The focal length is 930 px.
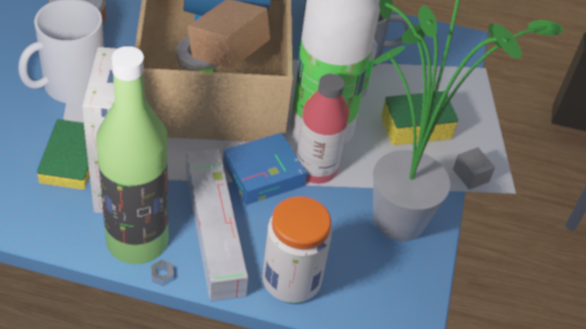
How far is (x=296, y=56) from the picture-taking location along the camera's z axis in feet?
4.474

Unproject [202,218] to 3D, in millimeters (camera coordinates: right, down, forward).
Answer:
(-108, 64, 1104)

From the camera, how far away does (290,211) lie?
1022mm

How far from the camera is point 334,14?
3.528 ft

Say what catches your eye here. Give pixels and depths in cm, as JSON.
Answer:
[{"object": "jar", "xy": [296, 249], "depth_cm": 100.9}, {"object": "box", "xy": [216, 226], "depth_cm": 109.9}, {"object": "block", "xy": [474, 168], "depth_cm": 121.2}, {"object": "sponge", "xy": [401, 118], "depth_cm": 124.4}]

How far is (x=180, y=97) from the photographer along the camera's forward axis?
118.0 centimetres

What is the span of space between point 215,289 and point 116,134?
0.226 m

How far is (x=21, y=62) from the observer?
46.88 inches

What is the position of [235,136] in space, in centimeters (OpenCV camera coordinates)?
(-7.7, -3.7, 123.8)

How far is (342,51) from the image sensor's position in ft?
3.662

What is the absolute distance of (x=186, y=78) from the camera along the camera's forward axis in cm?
115.4

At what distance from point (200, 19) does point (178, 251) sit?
31.0cm

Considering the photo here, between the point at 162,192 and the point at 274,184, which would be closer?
the point at 162,192

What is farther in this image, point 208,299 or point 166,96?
point 166,96

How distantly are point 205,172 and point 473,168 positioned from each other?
13.63 inches

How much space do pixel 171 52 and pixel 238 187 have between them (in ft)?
0.886

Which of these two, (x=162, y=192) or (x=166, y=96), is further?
(x=166, y=96)

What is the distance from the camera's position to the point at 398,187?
1110 millimetres
